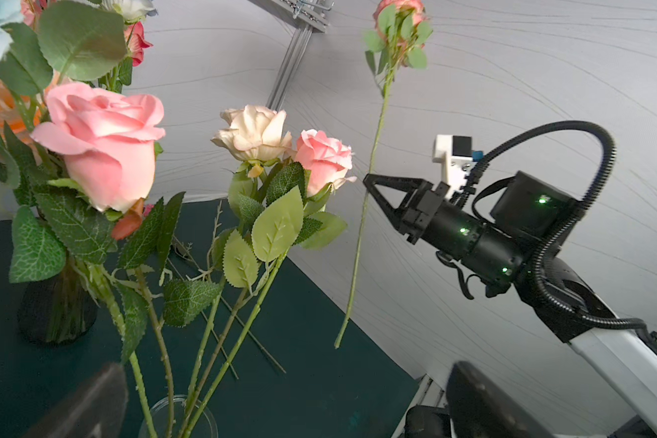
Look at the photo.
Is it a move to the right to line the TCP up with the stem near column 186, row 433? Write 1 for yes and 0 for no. 0
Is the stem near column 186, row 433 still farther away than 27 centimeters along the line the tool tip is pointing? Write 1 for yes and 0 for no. 0
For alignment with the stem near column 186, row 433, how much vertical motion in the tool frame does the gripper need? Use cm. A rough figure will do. Down by 22 centimeters
